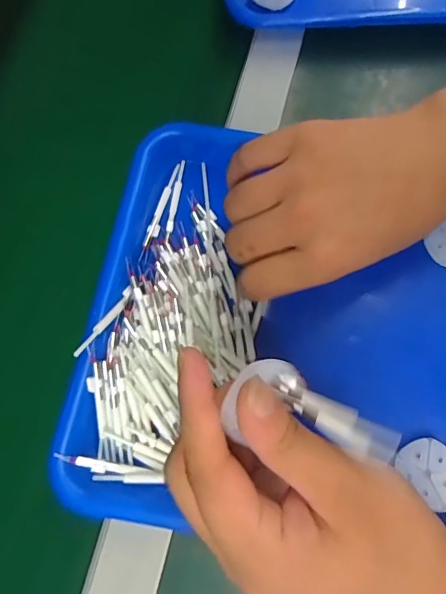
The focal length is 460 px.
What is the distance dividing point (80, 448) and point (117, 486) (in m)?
0.031

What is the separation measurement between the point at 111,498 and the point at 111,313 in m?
0.105

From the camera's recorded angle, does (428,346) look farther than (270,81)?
No

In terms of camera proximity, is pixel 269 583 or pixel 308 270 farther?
pixel 308 270

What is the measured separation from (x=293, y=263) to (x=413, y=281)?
0.116m

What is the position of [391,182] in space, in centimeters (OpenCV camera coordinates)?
(8.9, -6.1, 22.6)

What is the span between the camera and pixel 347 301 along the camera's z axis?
31.6 cm

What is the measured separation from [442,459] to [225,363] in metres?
0.144

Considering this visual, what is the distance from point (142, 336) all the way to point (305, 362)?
10.8 cm

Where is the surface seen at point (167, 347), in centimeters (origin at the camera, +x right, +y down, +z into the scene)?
(-3.3, 3.0, 29.8)

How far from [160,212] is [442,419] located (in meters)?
0.234

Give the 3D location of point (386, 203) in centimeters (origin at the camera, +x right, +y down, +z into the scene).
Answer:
(8.6, -5.0, 22.8)

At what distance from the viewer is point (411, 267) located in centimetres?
30.7

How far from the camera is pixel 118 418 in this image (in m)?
0.294

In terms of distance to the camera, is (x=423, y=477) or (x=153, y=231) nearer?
(x=423, y=477)

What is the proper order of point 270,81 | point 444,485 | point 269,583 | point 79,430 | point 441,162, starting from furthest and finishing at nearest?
point 270,81 > point 79,430 > point 444,485 > point 441,162 > point 269,583

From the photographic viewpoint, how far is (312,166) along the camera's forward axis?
231mm

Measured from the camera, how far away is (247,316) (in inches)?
11.90

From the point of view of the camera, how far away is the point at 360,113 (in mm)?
335

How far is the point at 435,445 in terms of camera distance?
275 mm

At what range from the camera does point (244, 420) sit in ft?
0.615

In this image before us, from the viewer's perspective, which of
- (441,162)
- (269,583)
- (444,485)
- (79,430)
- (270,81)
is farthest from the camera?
(270,81)

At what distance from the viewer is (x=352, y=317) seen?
1.036 ft
